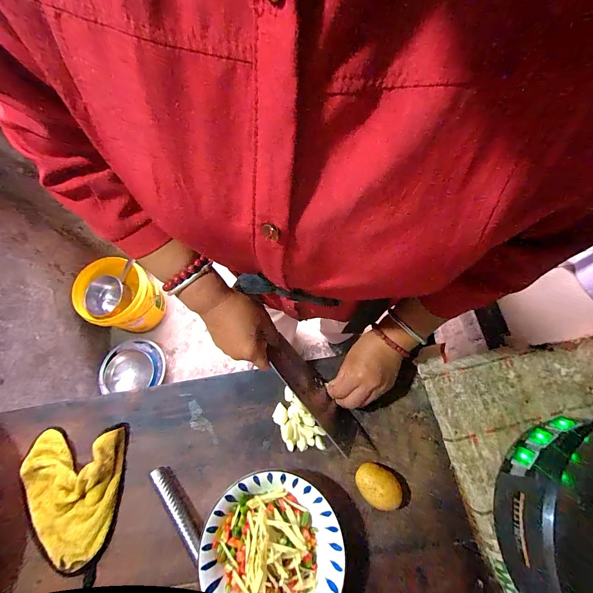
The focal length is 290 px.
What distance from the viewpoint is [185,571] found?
1.321 ft

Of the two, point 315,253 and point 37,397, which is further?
point 37,397

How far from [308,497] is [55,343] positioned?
1050 millimetres

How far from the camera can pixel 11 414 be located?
0.463m

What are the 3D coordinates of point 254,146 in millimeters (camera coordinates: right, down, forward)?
(-22, -77, 150)

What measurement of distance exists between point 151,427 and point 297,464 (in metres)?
0.237

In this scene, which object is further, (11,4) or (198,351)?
(198,351)

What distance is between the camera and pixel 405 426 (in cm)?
45.3

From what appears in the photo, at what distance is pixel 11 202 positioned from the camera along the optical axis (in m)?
0.932

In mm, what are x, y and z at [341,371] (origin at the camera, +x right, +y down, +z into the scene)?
(67, 111, 431)

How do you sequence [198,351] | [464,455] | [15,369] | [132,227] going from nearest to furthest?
1. [132,227]
2. [464,455]
3. [15,369]
4. [198,351]

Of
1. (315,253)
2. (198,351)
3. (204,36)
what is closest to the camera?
(204,36)

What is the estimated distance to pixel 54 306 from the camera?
3.359ft

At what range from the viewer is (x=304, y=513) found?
0.397m

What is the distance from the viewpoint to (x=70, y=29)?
13.6cm

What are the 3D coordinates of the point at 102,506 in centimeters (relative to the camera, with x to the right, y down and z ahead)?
(-27.3, 29.6, 40.9)

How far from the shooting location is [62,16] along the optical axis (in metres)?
0.133

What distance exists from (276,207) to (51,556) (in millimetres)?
570

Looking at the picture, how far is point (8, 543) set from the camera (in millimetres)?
419

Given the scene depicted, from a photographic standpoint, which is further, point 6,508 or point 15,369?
point 15,369

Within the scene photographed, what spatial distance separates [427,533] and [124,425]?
474 mm

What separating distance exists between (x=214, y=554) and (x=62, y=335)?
101.2 cm

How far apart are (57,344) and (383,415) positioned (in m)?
1.113
